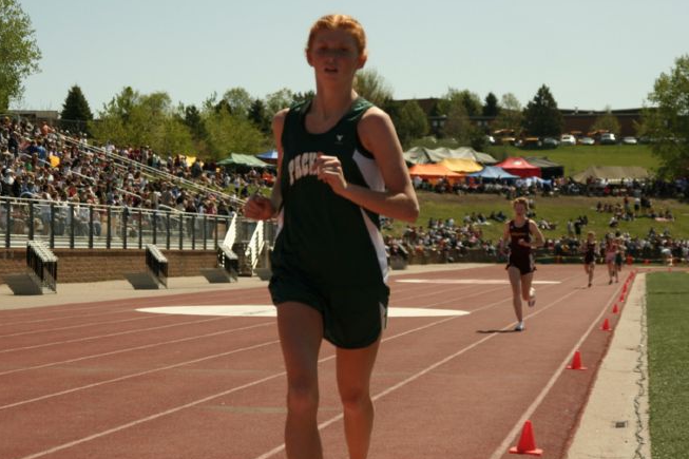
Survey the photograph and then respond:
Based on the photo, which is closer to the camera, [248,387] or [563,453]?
[563,453]

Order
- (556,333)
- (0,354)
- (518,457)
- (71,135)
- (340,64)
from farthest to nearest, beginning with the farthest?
(71,135) → (556,333) → (0,354) → (518,457) → (340,64)

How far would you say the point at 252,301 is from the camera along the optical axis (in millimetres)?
26347

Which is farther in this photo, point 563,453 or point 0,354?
point 0,354

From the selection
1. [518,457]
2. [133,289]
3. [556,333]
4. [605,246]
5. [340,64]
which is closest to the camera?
[340,64]

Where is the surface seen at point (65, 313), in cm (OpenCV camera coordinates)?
(-482, 146, 2062)

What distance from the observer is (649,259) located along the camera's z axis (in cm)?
7335

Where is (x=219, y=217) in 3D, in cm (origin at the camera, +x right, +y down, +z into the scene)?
(-437, -41, 4191)

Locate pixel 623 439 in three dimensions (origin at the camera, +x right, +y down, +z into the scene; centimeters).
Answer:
(190, 143, 823)

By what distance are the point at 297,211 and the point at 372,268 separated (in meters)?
0.38

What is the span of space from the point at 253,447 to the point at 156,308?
1540 centimetres

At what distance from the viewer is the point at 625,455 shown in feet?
24.9

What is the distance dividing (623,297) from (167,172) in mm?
25905

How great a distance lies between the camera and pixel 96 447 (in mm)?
7348

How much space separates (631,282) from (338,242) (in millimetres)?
39243

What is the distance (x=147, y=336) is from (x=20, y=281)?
11205 mm

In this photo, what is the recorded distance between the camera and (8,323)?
59.3 ft

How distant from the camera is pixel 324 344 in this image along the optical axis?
1483 centimetres

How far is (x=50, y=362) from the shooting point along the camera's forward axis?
40.9 feet

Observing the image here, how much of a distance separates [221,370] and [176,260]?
91.0ft

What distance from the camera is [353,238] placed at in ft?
15.7

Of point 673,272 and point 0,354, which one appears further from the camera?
point 673,272

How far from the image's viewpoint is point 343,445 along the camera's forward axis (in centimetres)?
762
